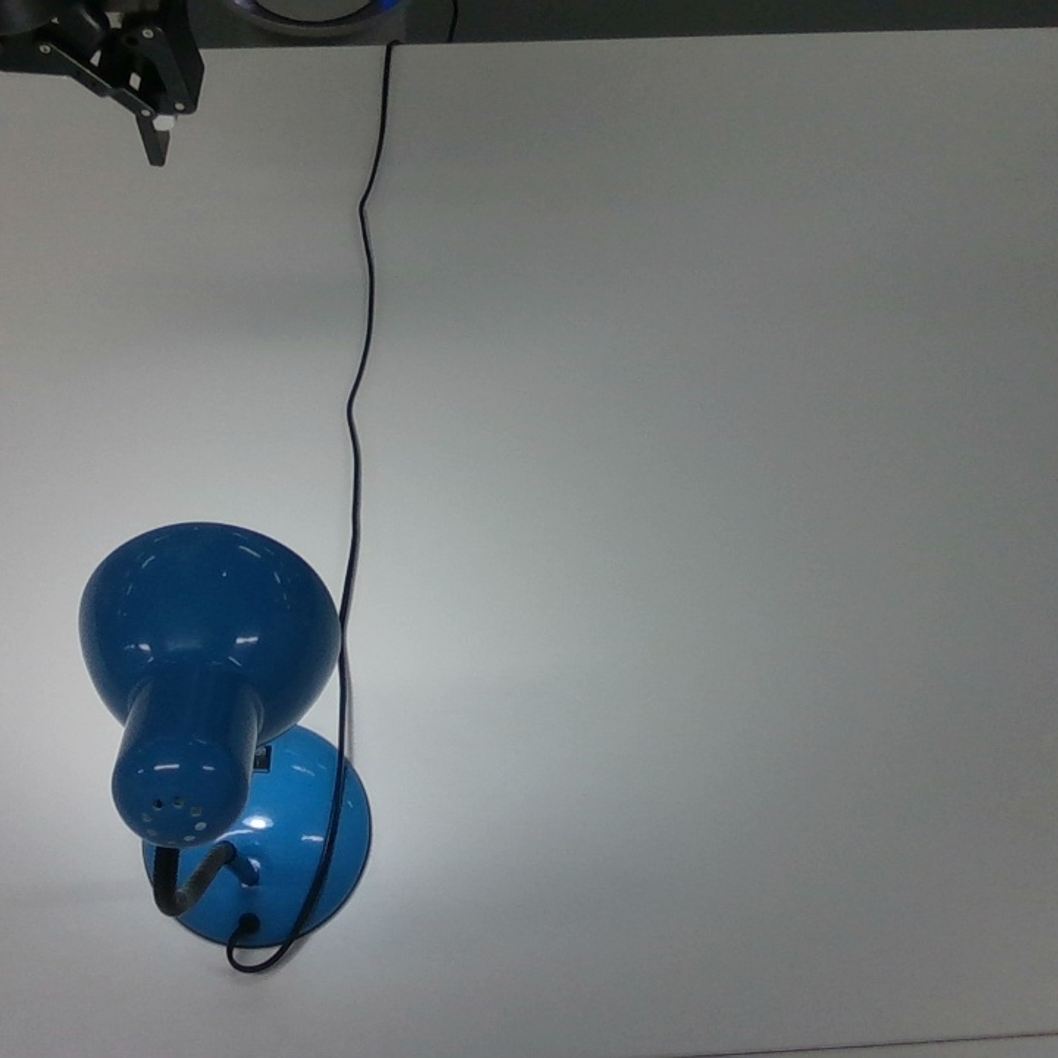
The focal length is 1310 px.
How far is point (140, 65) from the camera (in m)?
0.642
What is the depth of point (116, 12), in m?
0.595
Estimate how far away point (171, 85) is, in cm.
62.5
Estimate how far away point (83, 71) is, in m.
0.614
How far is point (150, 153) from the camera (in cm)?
67.5
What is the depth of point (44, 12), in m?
0.567
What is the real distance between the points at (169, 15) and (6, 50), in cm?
8.0
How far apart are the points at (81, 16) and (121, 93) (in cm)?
4.8
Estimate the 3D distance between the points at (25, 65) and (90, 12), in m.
0.052
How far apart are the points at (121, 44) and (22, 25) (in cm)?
7.2
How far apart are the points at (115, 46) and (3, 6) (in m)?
0.083
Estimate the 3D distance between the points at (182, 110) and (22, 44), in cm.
7.8
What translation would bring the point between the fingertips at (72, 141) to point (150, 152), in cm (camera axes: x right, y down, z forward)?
4.4, 1.0, -1.6
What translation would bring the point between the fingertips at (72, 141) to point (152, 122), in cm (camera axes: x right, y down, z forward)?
4.9, 0.0, -3.2
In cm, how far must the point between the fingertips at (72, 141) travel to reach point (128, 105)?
6.6
